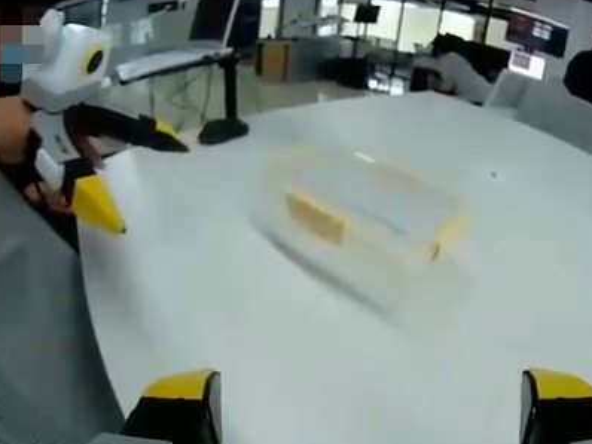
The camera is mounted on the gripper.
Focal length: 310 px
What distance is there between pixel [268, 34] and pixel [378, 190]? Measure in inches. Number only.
226.2

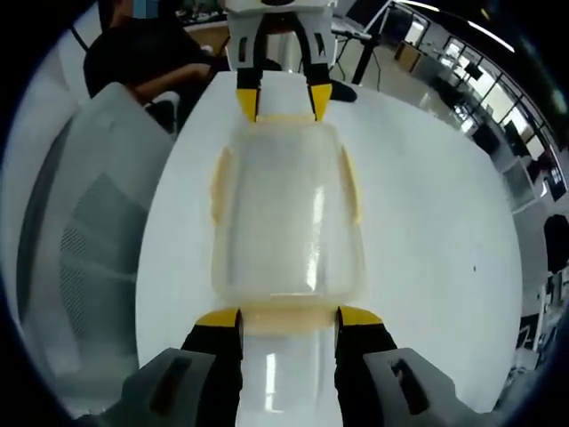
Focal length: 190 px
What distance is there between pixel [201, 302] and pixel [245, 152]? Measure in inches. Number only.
7.0

